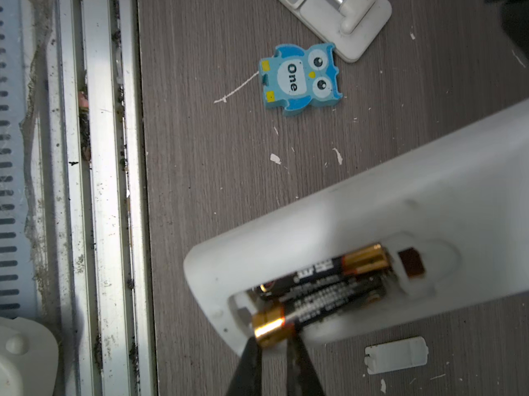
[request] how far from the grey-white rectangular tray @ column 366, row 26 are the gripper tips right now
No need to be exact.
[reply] The separation between the fingertips and the grey-white rectangular tray @ column 366, row 26 measures 26 centimeters.
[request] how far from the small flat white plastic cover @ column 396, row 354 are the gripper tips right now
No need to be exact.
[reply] The separation between the fingertips and the small flat white plastic cover @ column 396, row 354 measures 23 centimeters.
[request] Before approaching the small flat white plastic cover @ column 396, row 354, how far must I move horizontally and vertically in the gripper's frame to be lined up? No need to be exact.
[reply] The sideways and vertical offset from the gripper's axis to the small flat white plastic cover @ column 396, row 354 is 12 centimeters to the right and 17 centimeters down.
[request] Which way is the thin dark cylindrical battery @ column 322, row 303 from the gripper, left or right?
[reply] To center on the thin dark cylindrical battery @ column 322, row 303, the arm must translate right.
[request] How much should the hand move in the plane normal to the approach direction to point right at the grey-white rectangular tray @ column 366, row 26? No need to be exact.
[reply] Aligning the claw with the grey-white rectangular tray @ column 366, row 26 in the end effector's frame takes 9 centimeters to the right and 10 centimeters up.
